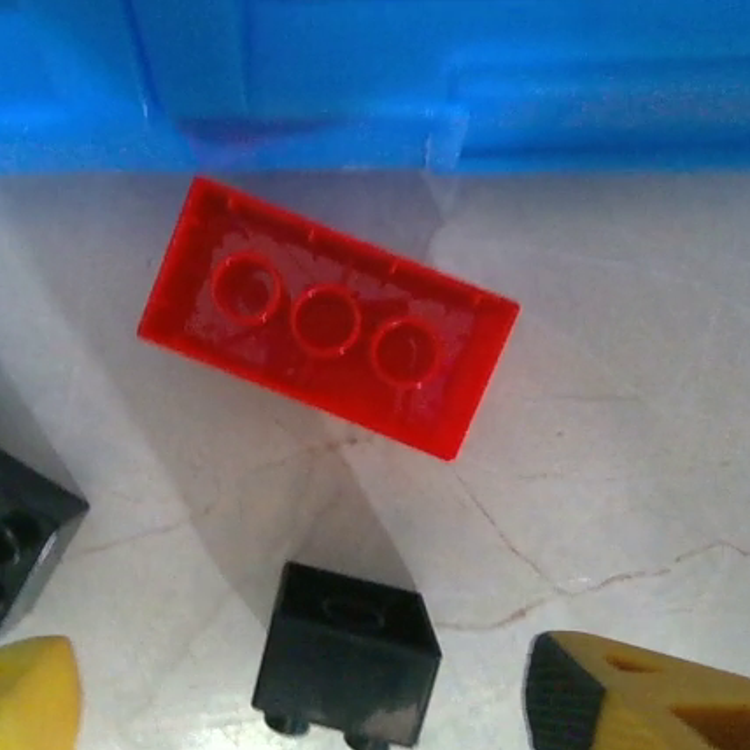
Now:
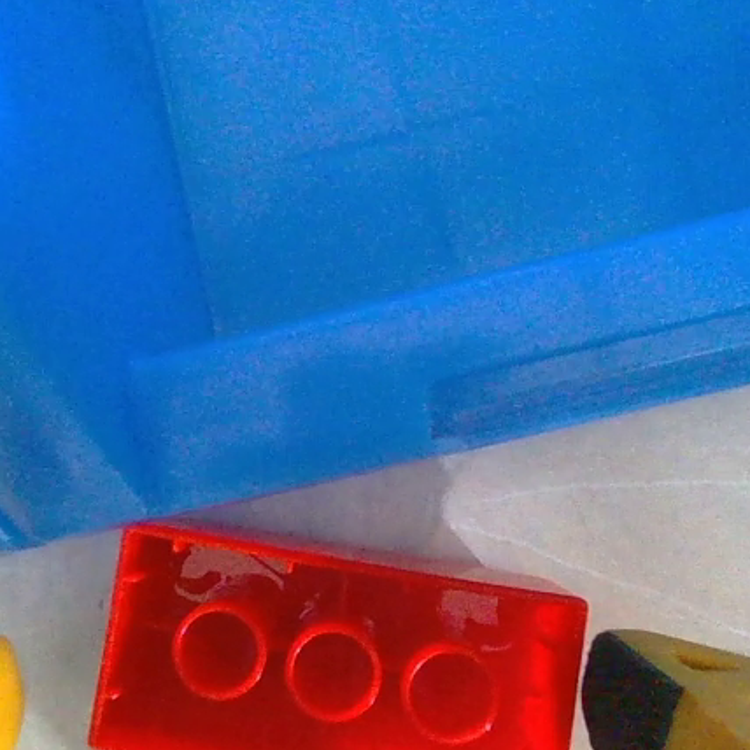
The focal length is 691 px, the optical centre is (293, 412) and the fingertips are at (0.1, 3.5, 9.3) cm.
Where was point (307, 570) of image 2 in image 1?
[321, 248]
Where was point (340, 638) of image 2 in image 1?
[335, 297]
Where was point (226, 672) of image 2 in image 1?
[247, 306]
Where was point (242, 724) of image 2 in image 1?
[249, 353]
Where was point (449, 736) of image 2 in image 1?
[397, 381]
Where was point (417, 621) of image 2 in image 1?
[393, 302]
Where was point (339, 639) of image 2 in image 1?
[335, 298]
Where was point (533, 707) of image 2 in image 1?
[460, 377]
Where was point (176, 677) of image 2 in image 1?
[208, 304]
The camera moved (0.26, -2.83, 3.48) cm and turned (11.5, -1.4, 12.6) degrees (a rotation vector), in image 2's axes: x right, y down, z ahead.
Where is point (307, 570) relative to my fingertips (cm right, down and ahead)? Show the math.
In image 1: (321, 248)
Lens distortion: small
With the camera's turn undone = (321, 248) rotated by (-11.5, 1.4, -12.6) degrees = (316, 385)
Disparity in y = 385 - 570 = -185 px
Pixels from centre = 385 - 412 = -27 px
Depth = (focal length * move down - pixels from centre * move ahead) / disparity = (691 * (-2.83) - (-27) * 3.48) / (-185) = (-1955.53 - (-93.96)) / (-185) = -1861.57 / (-185) = 10.1 cm
Right of the camera = (x - centre x) * depth / focal length = (307 - 293) * 10.1 / 691 = 0.2 cm
Down from the camera = (y - centre y) * depth / focal length = (570 - 412) * 10.1 / 691 = 2.3 cm
Offset = (right, down, depth) - fingertips = (0.2, 2.3, 10.1) - (0.1, 3.5, 9.3) = (0.1, -1.2, 0.8) cm
Would closing now pinch that exact spot? maybe
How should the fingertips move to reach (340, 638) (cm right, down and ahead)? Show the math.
In image 1: (335, 297)
Lens distortion: small
With the camera's turn undone = (335, 297) rotated by (-11.5, 1.4, -12.6) degrees = (341, 427)
Disparity in y = 427 - 638 = -211 px
Pixels from centre = 427 - 412 = 15 px
Depth = (focal length * move down - pixels from centre * move ahead) / disparity = (691 * (-2.83) - 15 * 3.48) / (-211) = (-1955.53 - 52.2) / (-211) = -2007.73 / (-211) = 9.5 cm
Right of the camera = (x - centre x) * depth / focal length = (340 - 293) * 9.5 / 691 = 0.6 cm
Down from the camera = (y - centre y) * depth / focal length = (638 - 412) * 9.5 / 691 = 3.1 cm
Offset = (right, down, depth) - fingertips = (0.6, 3.1, 9.5) - (0.1, 3.5, 9.3) = (0.5, -0.4, 0.2) cm
Would closing now pinch that exact spot? yes
